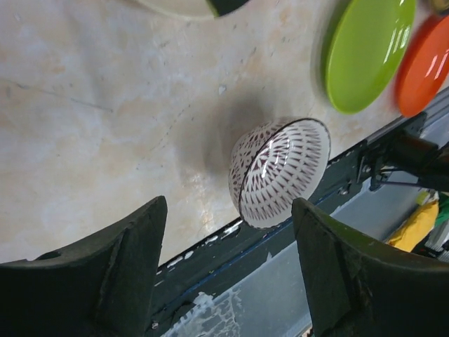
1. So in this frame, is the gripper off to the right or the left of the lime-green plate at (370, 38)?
left
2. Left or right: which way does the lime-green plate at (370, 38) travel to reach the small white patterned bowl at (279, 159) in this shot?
left
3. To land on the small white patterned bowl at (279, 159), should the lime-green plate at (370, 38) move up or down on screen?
down
